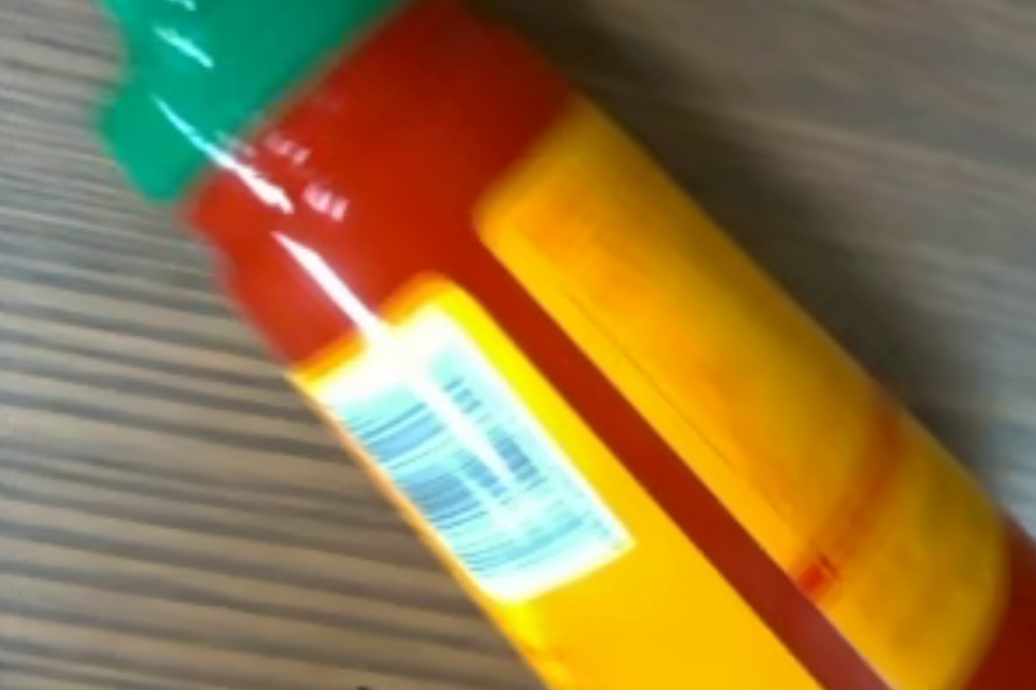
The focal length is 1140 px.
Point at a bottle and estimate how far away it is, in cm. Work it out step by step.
Pixel: (722, 544)
Edge pixels: (395, 503), (698, 212)
Apparent size = √((698 - 395)² + (503 - 212)²) = 420 px
Physical size ≈ 4.5 cm
Depth = focal length · physical size / apparent size = 1140 · 4.5 / 420 = 12.2 cm
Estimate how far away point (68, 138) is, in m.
0.150
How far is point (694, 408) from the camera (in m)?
0.115
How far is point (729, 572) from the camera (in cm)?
11.7
